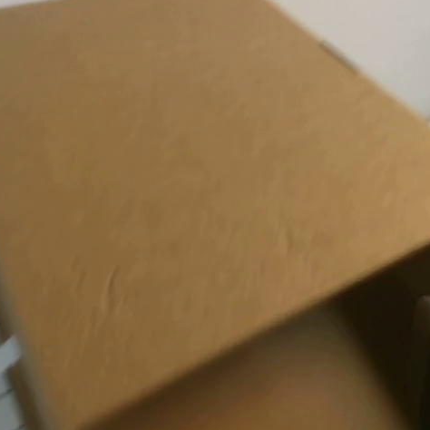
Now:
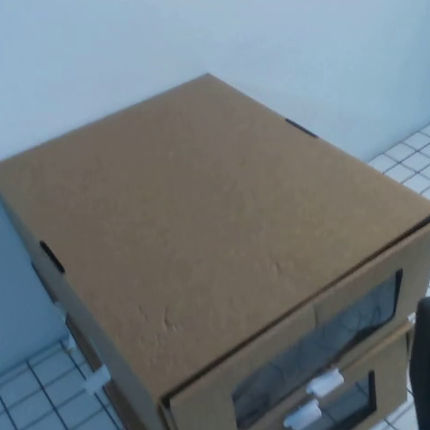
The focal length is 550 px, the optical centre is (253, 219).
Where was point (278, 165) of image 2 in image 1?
[304, 99]
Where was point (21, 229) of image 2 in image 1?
out of view
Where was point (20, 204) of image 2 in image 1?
out of view
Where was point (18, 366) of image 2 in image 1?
out of view
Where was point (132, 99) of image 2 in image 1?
out of view
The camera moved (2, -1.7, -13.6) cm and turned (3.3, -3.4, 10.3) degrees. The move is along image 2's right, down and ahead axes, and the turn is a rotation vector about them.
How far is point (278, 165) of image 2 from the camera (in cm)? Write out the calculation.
In image 1: (304, 99)
Lens distortion: small
Without the rotation = (304, 99) rotated by (-3.3, 3.4, -10.3) degrees = (317, 121)
Parallax in y = 121 - 165 = -44 px
Pixels from centre = 121 - 219 = -98 px
Depth = (focal length × move down - pixels from centre × move ahead) / parallax = (550 × (-1.7) - (-98) × (-13.6)) / (-44) = (-935 - 1332.8) / (-44) = -2267.8 / (-44) = 51.5 cm
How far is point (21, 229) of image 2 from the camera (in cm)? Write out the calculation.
In image 1: out of view, so can't triangulate
Depth ≈ 54.0 cm
